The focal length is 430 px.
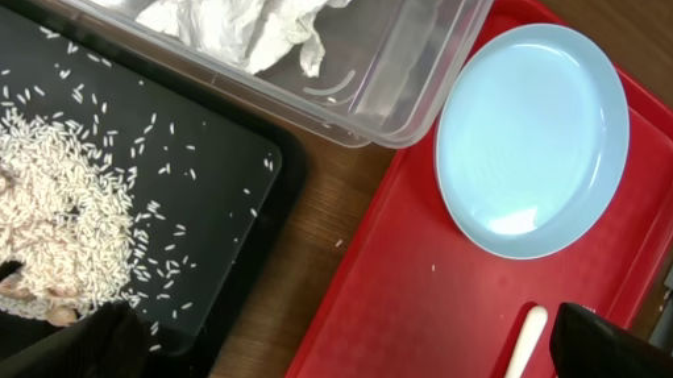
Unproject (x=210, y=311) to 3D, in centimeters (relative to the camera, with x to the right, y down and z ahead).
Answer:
(-8.7, 8.5, 30.2)

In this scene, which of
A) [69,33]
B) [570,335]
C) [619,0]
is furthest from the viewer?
[619,0]

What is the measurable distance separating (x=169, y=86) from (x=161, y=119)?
2.1cm

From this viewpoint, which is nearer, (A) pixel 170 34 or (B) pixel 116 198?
(A) pixel 170 34

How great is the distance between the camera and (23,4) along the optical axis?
9.39 inches

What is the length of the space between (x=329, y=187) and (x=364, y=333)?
0.120 metres

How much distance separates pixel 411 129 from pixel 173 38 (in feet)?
0.438

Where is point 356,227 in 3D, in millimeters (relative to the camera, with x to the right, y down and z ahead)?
(15, 29, 324)

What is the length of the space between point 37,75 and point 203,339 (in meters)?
0.194

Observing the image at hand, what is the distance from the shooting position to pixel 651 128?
0.385 metres

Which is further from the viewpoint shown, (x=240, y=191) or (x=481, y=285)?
(x=481, y=285)

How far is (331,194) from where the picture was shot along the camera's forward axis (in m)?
0.313

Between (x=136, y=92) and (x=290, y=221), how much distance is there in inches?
5.13

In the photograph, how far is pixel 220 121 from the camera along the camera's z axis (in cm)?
28.0

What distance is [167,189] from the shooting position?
0.279 meters

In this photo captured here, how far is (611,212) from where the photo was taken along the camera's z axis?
38.9cm

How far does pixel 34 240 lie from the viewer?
0.260 m

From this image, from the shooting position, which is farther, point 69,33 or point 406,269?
point 406,269

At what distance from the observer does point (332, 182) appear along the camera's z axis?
312 mm

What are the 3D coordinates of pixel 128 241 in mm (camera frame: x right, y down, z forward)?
(-133, 33, 277)

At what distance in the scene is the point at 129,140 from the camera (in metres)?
0.267

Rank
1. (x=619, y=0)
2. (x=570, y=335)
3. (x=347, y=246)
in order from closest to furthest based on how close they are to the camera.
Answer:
(x=570, y=335), (x=347, y=246), (x=619, y=0)

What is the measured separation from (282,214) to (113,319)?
0.700 ft
